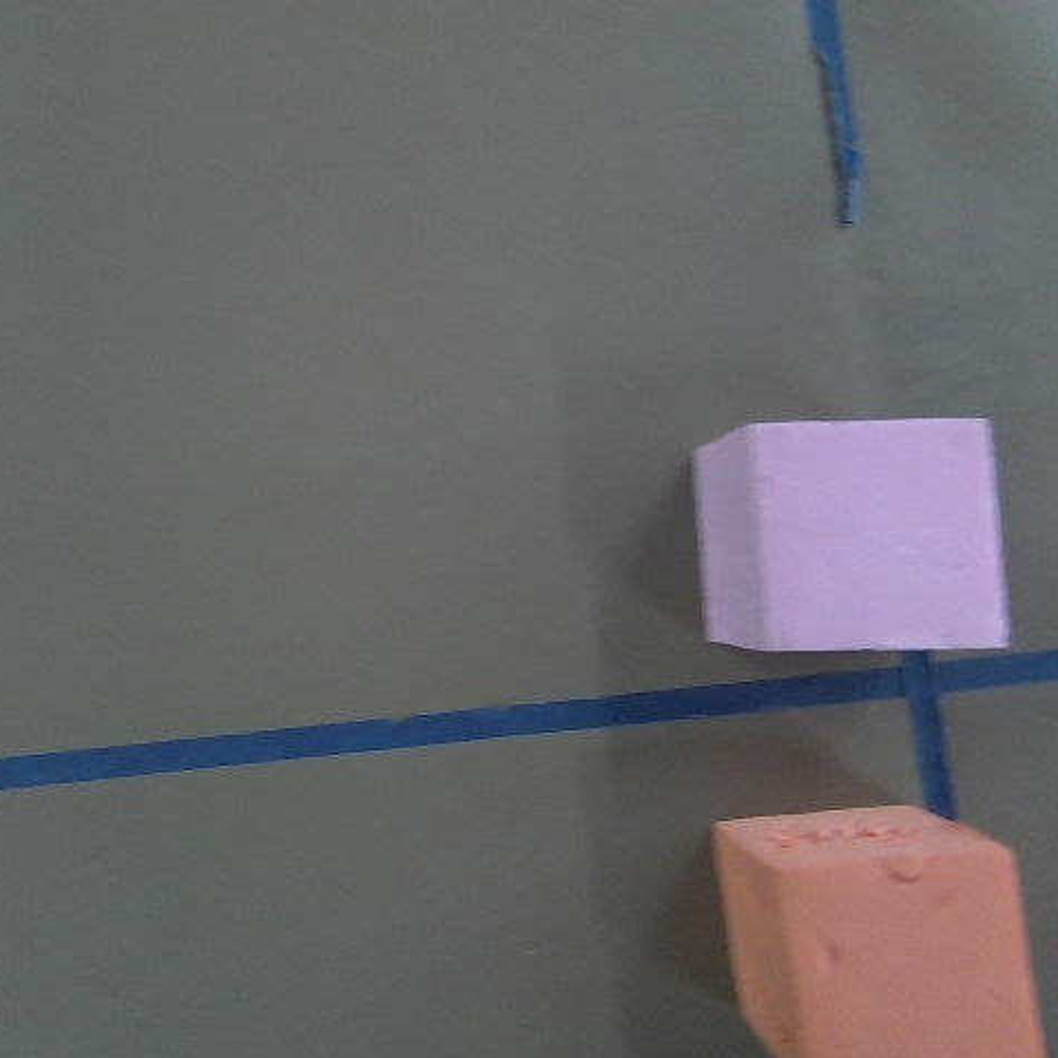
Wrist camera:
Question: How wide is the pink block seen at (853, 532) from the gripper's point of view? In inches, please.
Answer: 3.2 in.

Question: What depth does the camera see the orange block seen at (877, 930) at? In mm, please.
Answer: 259 mm.

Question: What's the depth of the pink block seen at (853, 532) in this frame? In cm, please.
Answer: 26.5 cm.

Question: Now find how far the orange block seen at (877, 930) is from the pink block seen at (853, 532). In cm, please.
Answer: 10.1 cm.

